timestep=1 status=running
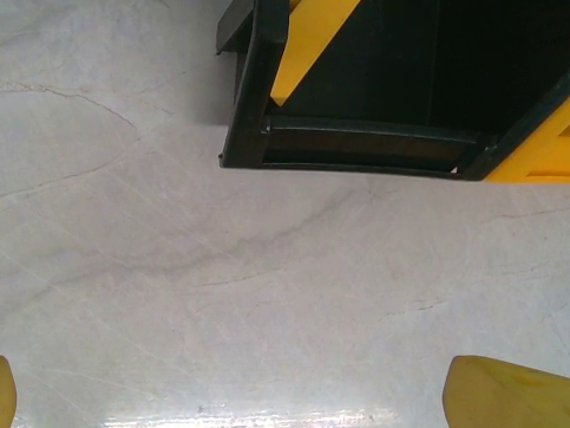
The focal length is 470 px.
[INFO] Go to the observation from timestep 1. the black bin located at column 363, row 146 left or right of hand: right
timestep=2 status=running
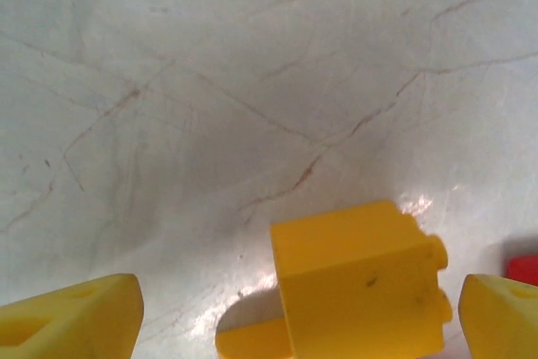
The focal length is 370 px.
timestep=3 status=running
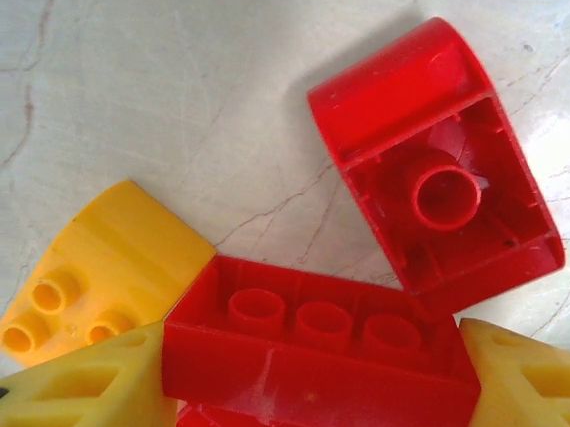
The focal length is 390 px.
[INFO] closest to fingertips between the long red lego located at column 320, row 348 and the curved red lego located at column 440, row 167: the long red lego
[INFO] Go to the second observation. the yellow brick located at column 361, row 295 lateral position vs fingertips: right by 1.4 centimetres
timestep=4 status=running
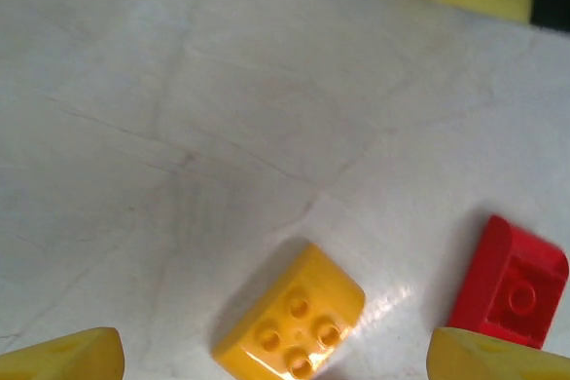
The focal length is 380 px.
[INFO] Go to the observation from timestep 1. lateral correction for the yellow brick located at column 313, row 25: right
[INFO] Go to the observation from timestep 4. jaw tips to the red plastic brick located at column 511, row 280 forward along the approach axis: 6.2 centimetres
